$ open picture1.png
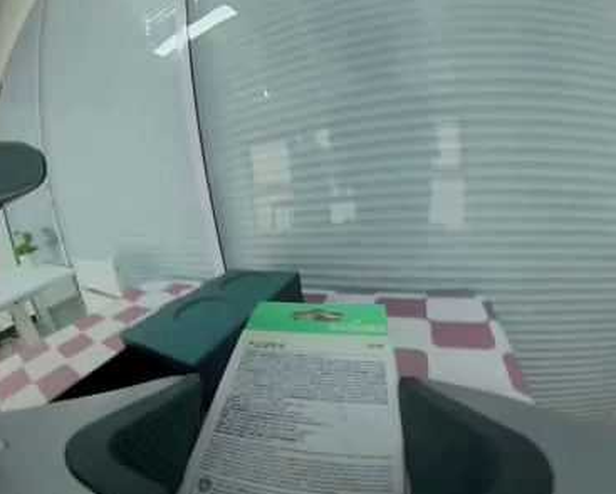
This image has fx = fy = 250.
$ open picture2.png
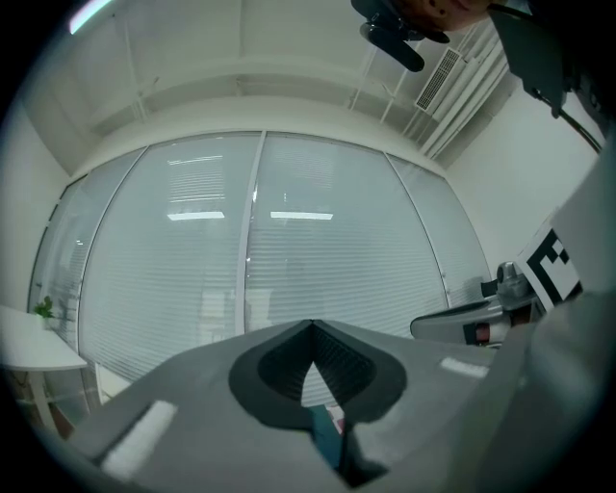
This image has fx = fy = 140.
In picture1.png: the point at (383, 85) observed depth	35.9 centimetres.
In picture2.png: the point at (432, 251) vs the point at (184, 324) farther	The point at (432, 251).
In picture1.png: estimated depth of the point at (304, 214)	47.2 centimetres.
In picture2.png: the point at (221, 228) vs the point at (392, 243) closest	The point at (221, 228).
